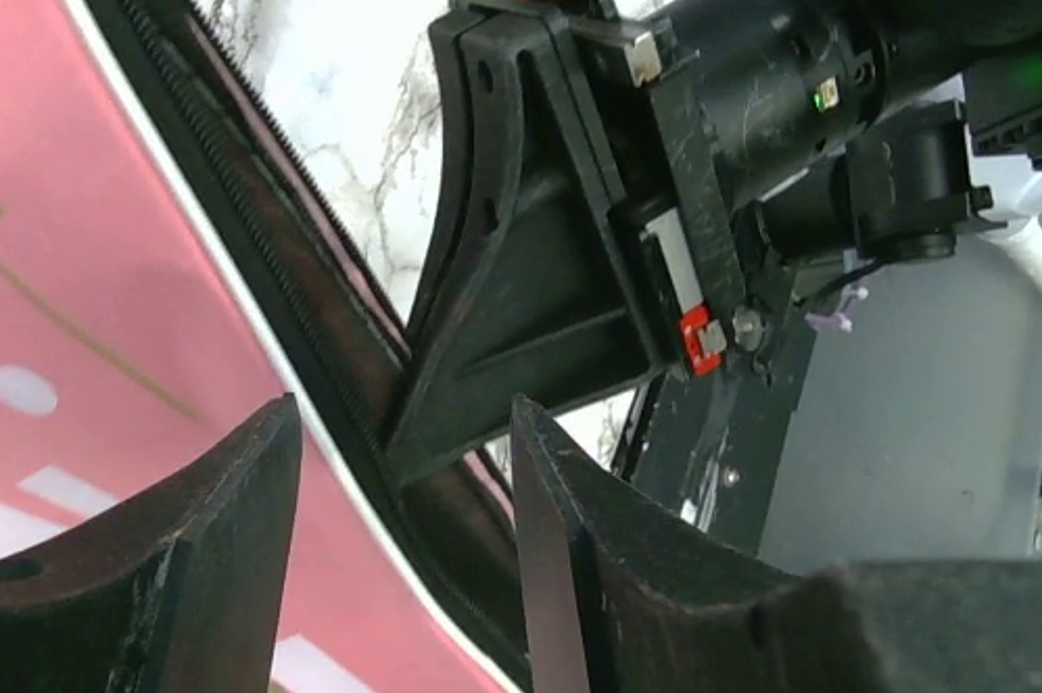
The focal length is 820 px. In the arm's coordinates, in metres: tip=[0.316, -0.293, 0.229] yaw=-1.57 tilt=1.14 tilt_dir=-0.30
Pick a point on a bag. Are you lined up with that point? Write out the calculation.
Bag: pixel (55, 255)
Where the gripper would land, going straight down: (129, 444)
Error right in the picture ≈ -0.053 m
Error up in the picture ≈ 0.034 m
Picture right, in the arm's axes = (cos(yaw), sin(yaw)) = (cos(-1.57), sin(-1.57)) = (0.001, -1.000)
Picture up, in the arm's axes = (-sin(yaw), cos(yaw)) = (1.000, 0.001)
Move = error right × picture right + error up × picture up = -0.053 × (0.001, -1.000) + 0.034 × (1.000, 0.001) = (0.034, 0.053) m
Target = tip + move = (0.316, -0.293) + (0.034, 0.053) = (0.350, -0.240) m
Length of the move = √(0.034² + 0.053²) = 0.063 m
Lined up (within 0.02 m)? 0.063 ≥ 0.02, so no
